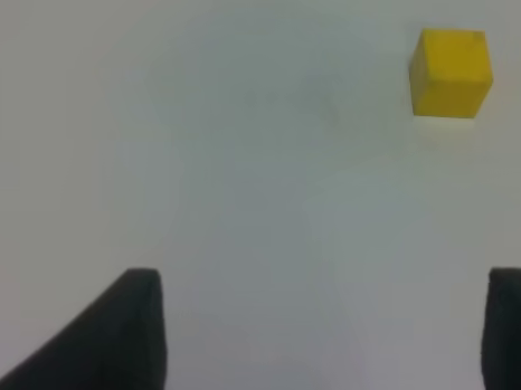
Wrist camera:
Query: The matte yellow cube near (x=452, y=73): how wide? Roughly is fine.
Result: 5 centimetres
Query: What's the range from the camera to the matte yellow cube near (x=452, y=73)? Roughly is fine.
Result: 39 centimetres
